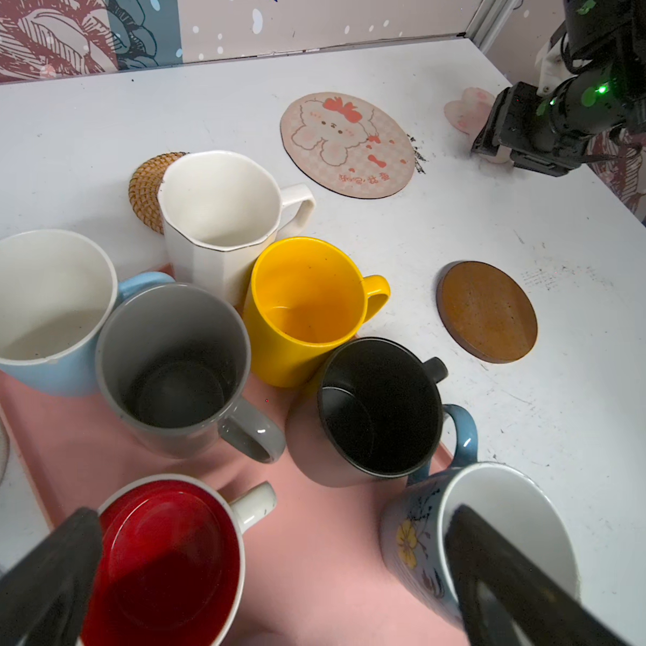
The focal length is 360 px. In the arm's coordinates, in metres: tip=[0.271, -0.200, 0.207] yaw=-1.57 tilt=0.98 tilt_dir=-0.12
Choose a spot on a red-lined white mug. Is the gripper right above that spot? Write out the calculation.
Red-lined white mug: at (169, 559)
Spot straight below the gripper: (229, 527)
Error right in the image ≈ -0.032 m
Error up in the image ≈ -0.017 m
Image right, in the arm's axes = (cos(yaw), sin(yaw)) = (cos(-1.57), sin(-1.57)) = (0.001, -1.000)
Image up, in the arm's axes = (-sin(yaw), cos(yaw)) = (1.000, 0.001)
Move = error right · image right + error up · image up = -0.032 · (0.001, -1.000) + (-0.017) · (1.000, 0.001) = (-0.017, 0.032) m
New position = tip + move = (0.271, -0.200) + (-0.017, 0.032) = (0.254, -0.168) m
Length of the move = √((-0.017)² + 0.032²) = 0.036 m
Lined up (within 0.02 m)? 0.036 ≥ 0.02, so no
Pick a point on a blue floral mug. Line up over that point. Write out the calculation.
Blue floral mug: at (411, 532)
Spot straight below the gripper: (229, 527)
Error right in the image ≈ 0.109 m
Error up in the image ≈ -0.003 m
Image right, in the arm's axes = (cos(yaw), sin(yaw)) = (cos(-1.57), sin(-1.57)) = (0.001, -1.000)
Image up, in the arm's axes = (-sin(yaw), cos(yaw)) = (1.000, 0.001)
Move = error right · image right + error up · image up = 0.109 · (0.001, -1.000) + (-0.003) · (1.000, 0.001) = (-0.003, -0.109) m
New position = tip + move = (0.271, -0.200) + (-0.003, -0.109) = (0.268, -0.309) m
Length of the move = √((-0.003)² + (-0.109)²) = 0.109 m
Lined up to begin with (within 0.02 m)? 0.109 ≥ 0.02, so no
